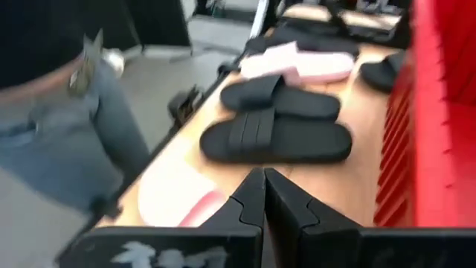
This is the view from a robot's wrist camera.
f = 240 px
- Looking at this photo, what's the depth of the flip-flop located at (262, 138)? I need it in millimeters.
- Roughly 373mm
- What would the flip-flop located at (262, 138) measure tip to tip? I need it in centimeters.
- Roughly 25.0cm
